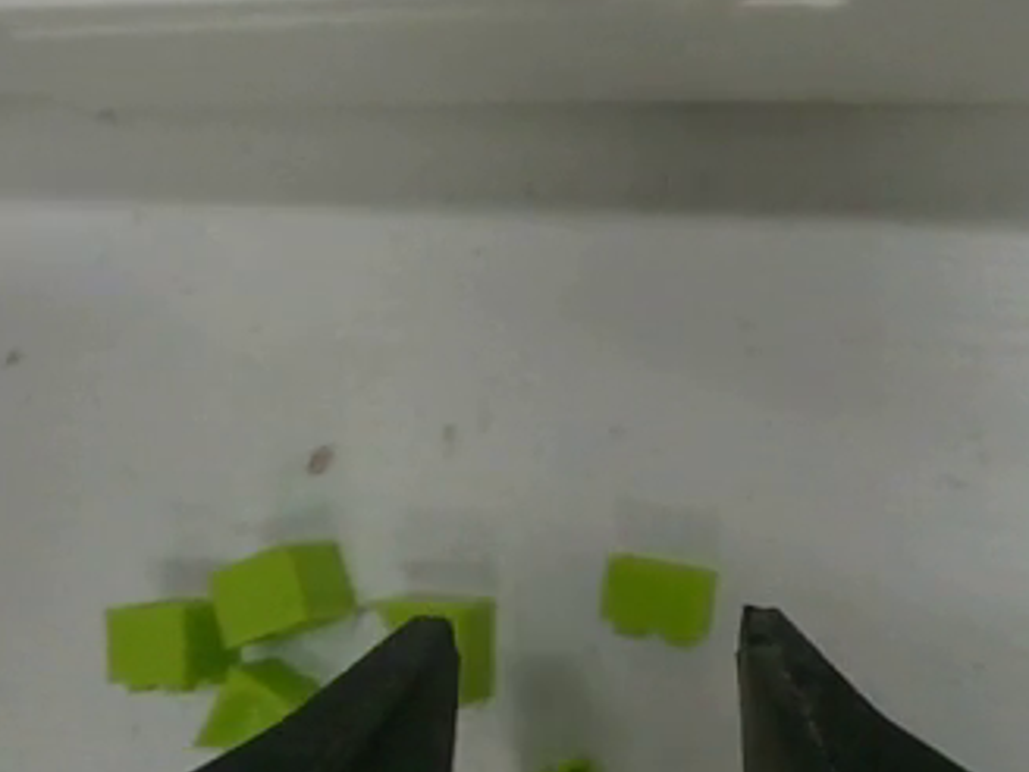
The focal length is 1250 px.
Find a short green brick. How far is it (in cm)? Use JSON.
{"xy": [261, 691], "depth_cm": 20.1}
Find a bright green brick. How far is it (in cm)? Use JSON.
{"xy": [164, 644], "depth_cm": 20.2}
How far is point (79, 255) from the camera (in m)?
0.227
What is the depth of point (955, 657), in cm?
17.7
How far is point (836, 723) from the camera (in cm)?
10.6
